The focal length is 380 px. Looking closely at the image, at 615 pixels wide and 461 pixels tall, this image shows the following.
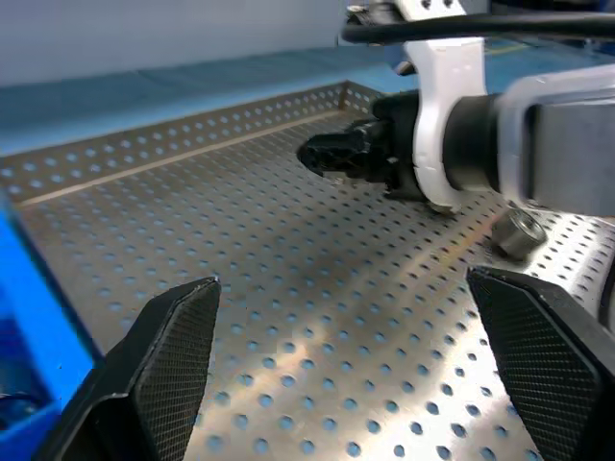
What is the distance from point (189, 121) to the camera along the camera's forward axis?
1.197 ft

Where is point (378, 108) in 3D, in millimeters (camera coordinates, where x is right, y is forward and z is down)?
(41, 224, -74)

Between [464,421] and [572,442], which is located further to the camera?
[464,421]

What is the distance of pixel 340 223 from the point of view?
0.306 m

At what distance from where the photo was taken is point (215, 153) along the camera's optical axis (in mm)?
367

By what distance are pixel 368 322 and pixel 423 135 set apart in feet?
0.374

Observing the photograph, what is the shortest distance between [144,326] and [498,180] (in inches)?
6.36

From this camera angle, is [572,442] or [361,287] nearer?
[572,442]

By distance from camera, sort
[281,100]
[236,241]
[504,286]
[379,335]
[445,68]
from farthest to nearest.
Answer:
[281,100], [236,241], [379,335], [445,68], [504,286]

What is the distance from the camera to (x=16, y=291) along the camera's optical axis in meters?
0.163

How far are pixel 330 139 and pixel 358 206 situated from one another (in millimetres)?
102

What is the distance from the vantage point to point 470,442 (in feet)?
0.603

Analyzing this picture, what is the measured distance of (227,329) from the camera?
0.217 m

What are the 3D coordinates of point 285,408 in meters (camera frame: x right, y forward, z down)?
(-0.011, 0.186, 0.087)

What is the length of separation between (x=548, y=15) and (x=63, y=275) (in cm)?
26.9

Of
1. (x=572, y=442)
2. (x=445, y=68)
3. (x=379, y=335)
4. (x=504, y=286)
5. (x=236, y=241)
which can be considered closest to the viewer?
(x=572, y=442)

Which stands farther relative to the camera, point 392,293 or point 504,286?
point 392,293

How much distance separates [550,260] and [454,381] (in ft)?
0.524

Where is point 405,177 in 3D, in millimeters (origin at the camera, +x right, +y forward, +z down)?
(56, 216, -32)

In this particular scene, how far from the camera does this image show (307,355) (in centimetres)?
21.0

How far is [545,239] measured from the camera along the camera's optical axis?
0.961ft

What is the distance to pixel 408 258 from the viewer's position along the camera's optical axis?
0.926ft
